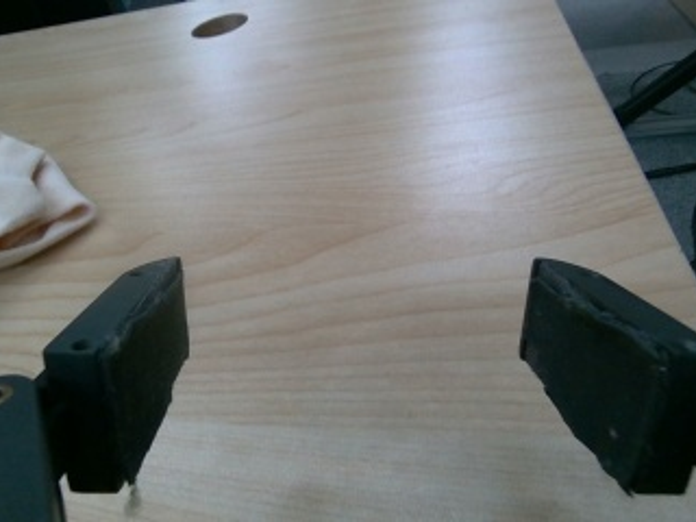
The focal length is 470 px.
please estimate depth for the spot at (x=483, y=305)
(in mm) About 155 mm.
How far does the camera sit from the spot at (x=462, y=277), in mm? About 164 mm.
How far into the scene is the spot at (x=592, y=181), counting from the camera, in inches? About 7.4 in.
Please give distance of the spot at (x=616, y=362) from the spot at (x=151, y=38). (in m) About 0.446 m.
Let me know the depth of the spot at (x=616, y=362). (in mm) About 71 mm.
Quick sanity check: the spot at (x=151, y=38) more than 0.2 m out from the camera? Yes.
